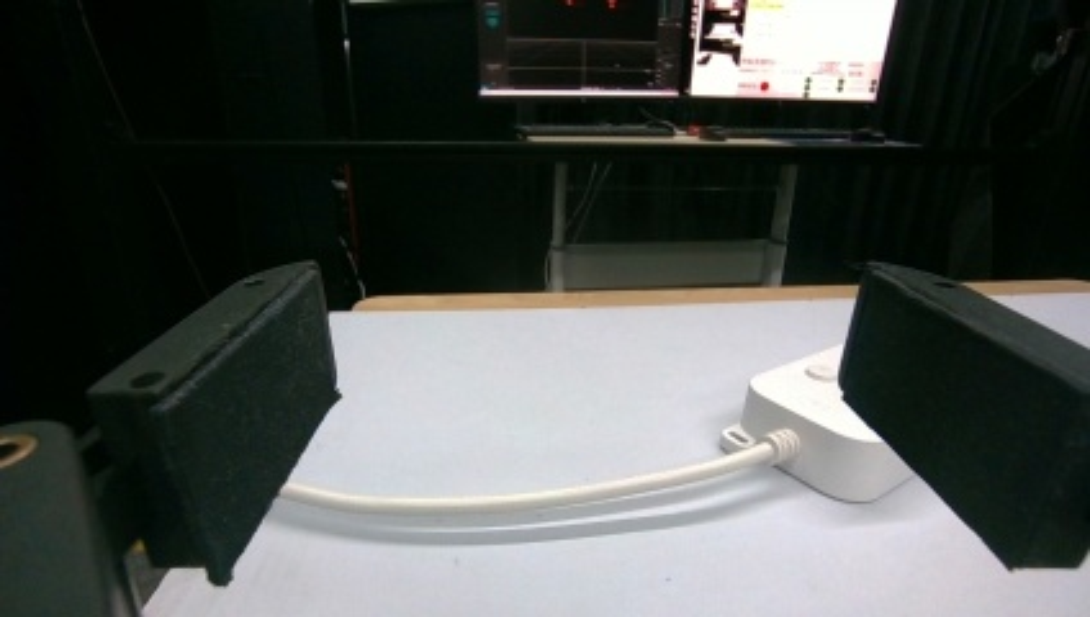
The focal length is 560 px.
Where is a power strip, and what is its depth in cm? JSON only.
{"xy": [816, 430], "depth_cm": 23.7}
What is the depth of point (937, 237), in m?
2.579
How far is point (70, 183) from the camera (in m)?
1.036
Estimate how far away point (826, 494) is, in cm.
24.0
